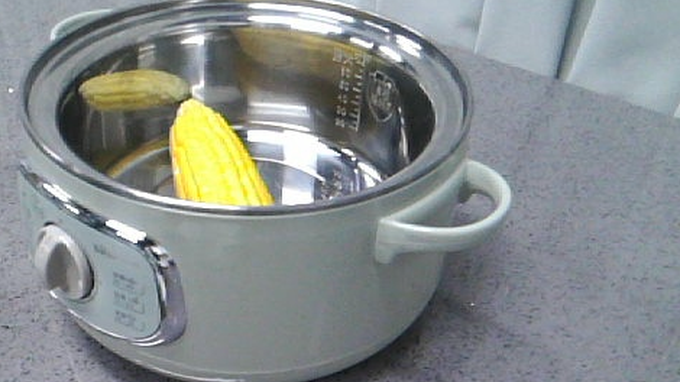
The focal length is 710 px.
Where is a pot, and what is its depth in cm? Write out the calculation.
Position in the image: (265, 300)
Opposite edges: (28, 221), (465, 158)
Span in pixels = sqrt((465 - 28)^2 + (221 - 158)^2) = 442 px
Actual span: about 21.9 cm
Distance = focal length * actual span / span in pixels = 710 * 21.9 / 442 = 35.2 cm
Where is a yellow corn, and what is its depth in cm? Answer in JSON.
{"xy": [216, 155], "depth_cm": 41.0}
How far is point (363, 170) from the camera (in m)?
0.466
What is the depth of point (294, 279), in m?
0.325
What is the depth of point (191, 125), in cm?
43.9
